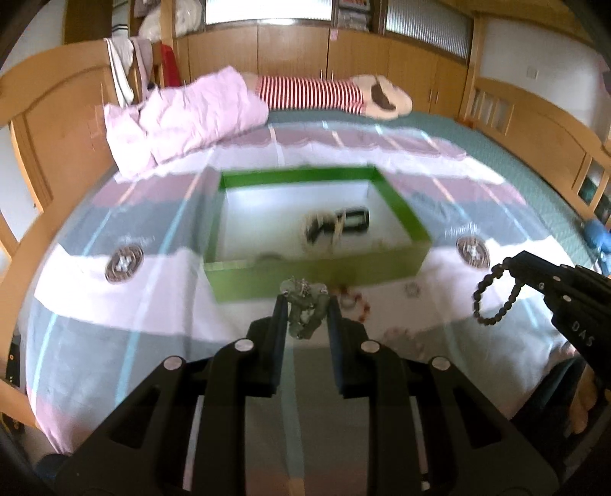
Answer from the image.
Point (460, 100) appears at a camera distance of 121.3 cm.
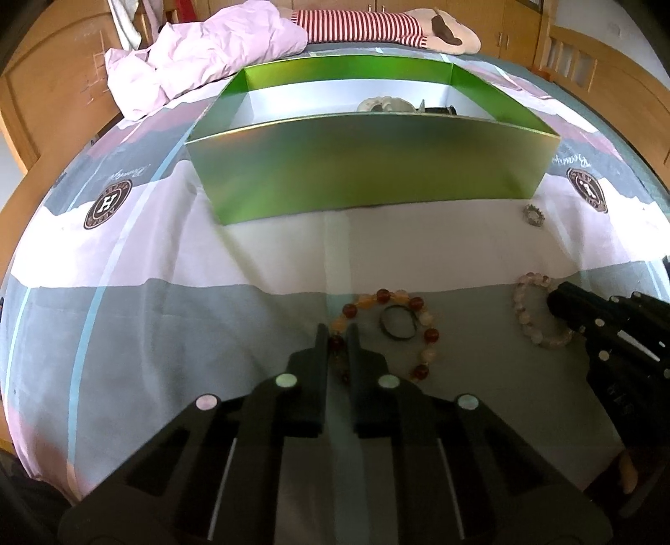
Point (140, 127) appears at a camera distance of 33.5 cm.
